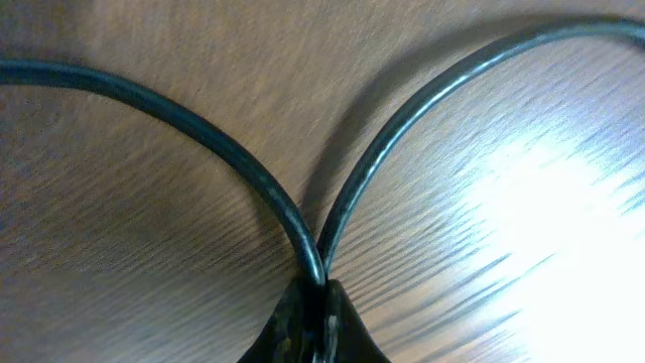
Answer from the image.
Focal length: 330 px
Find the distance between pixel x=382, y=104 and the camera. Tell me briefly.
Depth: 9.4cm.
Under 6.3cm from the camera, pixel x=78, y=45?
No.
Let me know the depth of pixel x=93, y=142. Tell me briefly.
9.0cm or so.
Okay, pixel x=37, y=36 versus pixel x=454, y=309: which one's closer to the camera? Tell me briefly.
The nearer one is pixel x=37, y=36.
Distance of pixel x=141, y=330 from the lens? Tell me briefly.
10.3cm.
